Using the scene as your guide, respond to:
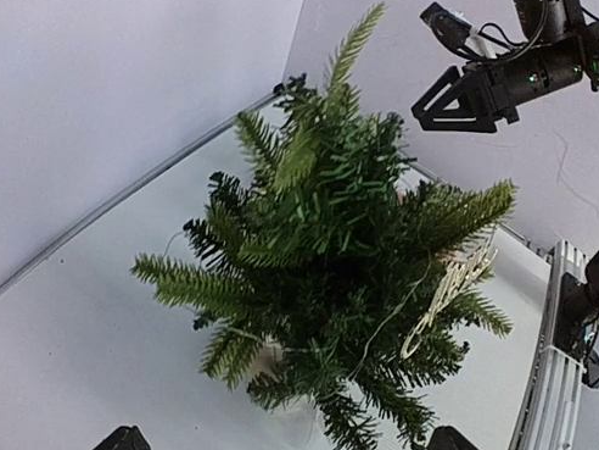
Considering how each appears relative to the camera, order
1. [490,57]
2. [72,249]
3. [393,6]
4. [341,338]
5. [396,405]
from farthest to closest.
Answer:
[393,6], [72,249], [490,57], [396,405], [341,338]

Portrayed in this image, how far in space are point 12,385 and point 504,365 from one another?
27.89 inches

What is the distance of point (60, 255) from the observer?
1.726 ft

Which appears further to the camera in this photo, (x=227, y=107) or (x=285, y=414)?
(x=227, y=107)

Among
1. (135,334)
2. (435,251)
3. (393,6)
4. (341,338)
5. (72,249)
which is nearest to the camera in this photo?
(341,338)

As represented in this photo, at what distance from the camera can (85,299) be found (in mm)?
498

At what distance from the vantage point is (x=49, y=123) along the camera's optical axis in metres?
0.436

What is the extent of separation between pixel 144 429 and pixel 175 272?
30.9cm

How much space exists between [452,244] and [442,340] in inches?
2.45

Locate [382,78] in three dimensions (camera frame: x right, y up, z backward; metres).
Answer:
(0.176, 0.308, -0.826)

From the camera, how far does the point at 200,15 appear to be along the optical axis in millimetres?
566

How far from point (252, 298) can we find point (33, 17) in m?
0.372

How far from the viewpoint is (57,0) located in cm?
34.7

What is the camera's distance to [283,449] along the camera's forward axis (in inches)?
17.27

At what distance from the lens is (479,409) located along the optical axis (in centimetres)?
52.7

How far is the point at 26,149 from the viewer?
0.422m

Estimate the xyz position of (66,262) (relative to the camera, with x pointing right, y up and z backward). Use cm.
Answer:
(-33.0, -5.2, -52.2)

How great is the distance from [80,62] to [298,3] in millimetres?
526

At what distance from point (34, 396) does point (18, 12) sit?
0.429 metres

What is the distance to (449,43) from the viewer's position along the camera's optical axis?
1.273 ft

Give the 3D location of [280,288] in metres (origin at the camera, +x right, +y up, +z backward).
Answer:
(-0.011, -0.035, -0.230)

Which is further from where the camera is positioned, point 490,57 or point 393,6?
point 393,6

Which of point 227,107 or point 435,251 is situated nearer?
point 435,251
